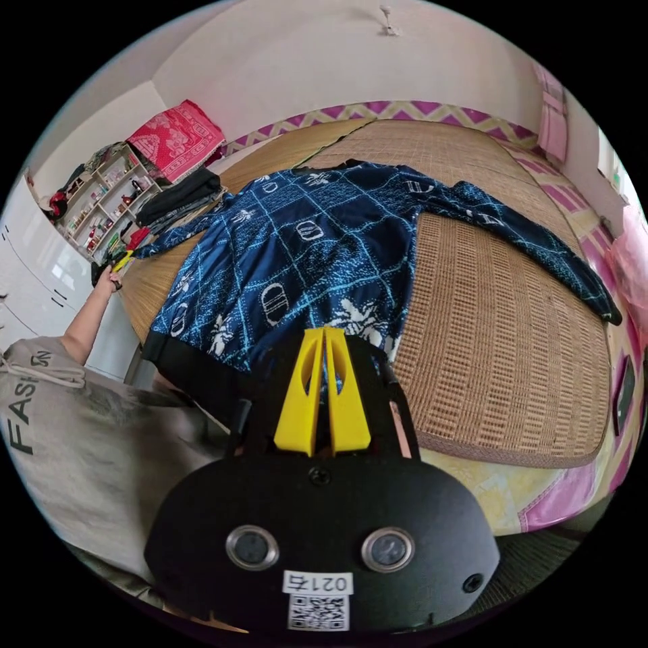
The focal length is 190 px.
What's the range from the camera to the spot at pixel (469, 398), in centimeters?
22.1cm
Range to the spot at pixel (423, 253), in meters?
0.342m
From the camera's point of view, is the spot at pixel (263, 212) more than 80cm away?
no
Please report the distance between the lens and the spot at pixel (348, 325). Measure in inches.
12.2in
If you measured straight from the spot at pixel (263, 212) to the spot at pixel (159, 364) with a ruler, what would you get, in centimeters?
56.4cm
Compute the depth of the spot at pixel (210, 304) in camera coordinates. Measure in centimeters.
42.3cm
